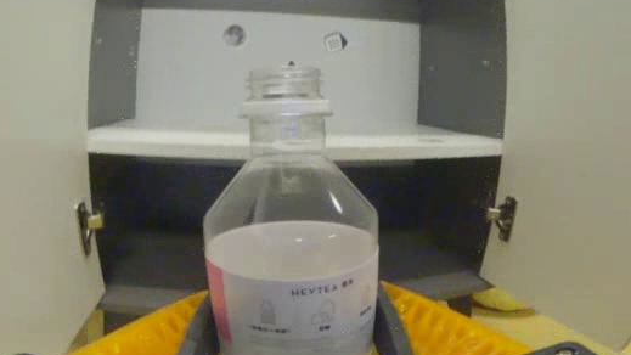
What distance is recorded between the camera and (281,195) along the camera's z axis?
11.6cm

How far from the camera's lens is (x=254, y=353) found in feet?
0.387

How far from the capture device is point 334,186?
0.404 ft

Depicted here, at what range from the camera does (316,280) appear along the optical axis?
0.357 feet

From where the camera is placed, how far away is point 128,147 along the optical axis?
29.0 centimetres

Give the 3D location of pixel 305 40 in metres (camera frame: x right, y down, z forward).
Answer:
(-0.012, -0.213, 0.505)

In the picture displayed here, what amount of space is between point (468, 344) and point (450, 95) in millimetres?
422

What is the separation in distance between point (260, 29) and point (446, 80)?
26.3 centimetres

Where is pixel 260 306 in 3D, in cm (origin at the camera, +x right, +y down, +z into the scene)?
(-1.5, 4.5, 11.1)

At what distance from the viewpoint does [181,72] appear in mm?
482

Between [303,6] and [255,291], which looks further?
[303,6]

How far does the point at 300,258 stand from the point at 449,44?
0.443 meters

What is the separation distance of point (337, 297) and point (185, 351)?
0.051m

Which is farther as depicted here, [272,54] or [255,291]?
[272,54]

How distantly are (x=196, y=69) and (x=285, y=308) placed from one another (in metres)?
0.454

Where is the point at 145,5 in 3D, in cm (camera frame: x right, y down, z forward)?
(-23.2, -25.7, 44.1)

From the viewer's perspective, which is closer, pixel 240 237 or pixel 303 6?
pixel 240 237

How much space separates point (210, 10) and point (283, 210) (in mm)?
458

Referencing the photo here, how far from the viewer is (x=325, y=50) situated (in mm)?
515

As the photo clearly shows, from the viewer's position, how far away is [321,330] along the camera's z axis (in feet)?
0.372

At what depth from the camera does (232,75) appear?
0.498m
